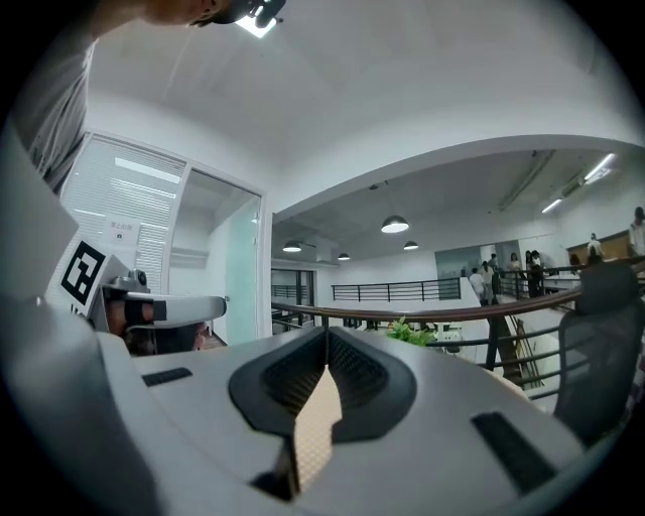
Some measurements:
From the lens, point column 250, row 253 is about 177.2 cm away.
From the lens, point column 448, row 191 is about 371.6 cm away.
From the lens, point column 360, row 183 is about 136.6 cm away.
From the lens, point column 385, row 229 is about 272.9 cm away.
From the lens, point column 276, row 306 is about 178.9 cm away.
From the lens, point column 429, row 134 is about 91.2 cm away.
